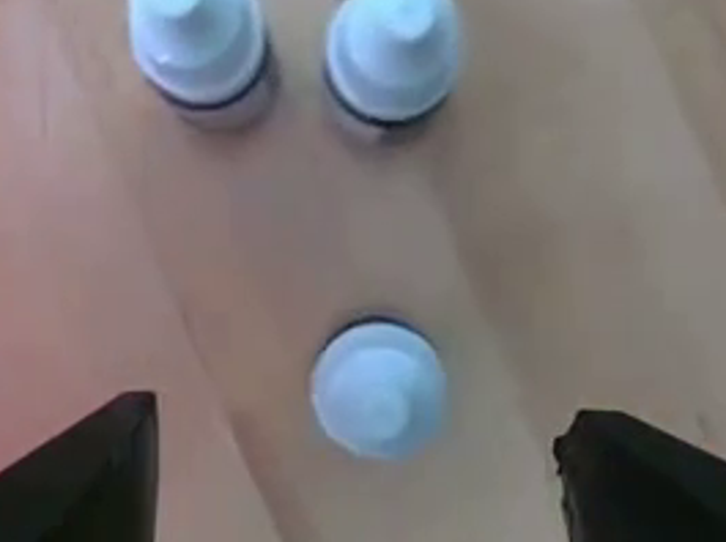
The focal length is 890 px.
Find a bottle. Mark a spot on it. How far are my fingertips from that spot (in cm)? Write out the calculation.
Where the fingertips would meet: pixel (371, 435), depth ≈ 11.0 cm
Bottle: pixel (395, 39), depth ≈ 10.4 cm
Ahead = object depth - fingertip depth = 10.4 - 11.0 = -0.6 cm
Right of the fingertips ≈ 0.2 cm
Down from the fingertips ≈ -4.7 cm
Total distance = √(ahead² + right² + down²) = √((-0.6)² + 0.2² + (-4.7)²) = 4.7 cm
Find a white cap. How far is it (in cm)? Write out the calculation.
Location: (376, 373)
Edge pixels: (313, 390), (445, 390)
Size in pixels = 445 - 313 = 132 px
Real size ≈ 1.7 cm
Depth = focal length × real size / size in pixels = 890 × 1.7 / 132 = 11.5 cm
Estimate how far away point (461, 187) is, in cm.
15.1
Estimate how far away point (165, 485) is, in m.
0.153
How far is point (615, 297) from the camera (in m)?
0.151
